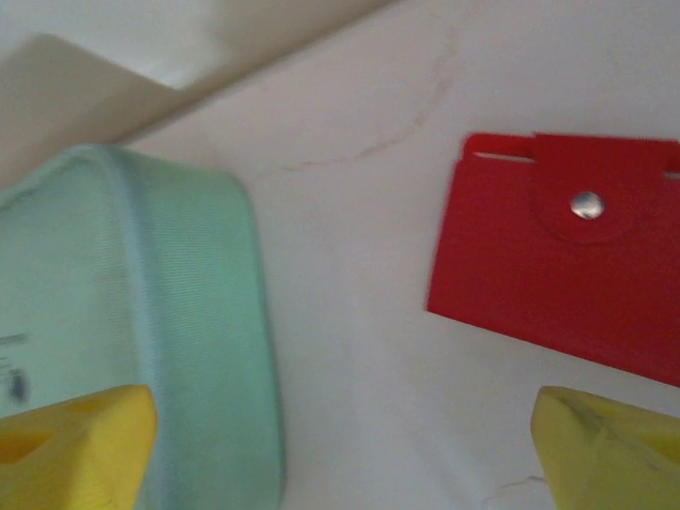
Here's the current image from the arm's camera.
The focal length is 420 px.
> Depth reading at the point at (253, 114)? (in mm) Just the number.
260
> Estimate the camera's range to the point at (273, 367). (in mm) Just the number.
248
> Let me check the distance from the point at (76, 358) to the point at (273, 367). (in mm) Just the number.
101
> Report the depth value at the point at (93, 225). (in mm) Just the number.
187
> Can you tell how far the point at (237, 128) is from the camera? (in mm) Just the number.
266
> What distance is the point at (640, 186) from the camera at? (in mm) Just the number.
149
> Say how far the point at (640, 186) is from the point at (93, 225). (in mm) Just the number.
222
